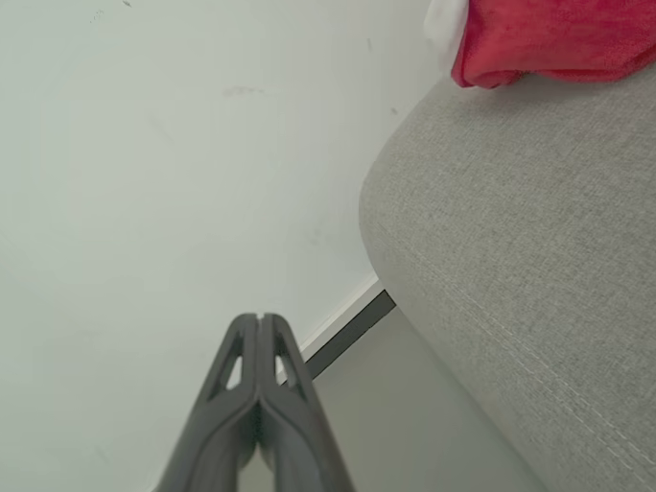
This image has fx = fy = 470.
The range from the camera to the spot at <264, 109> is 642 mm.
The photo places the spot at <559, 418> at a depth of 221 mm.
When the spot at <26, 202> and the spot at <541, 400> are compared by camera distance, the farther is the spot at <26, 202>.
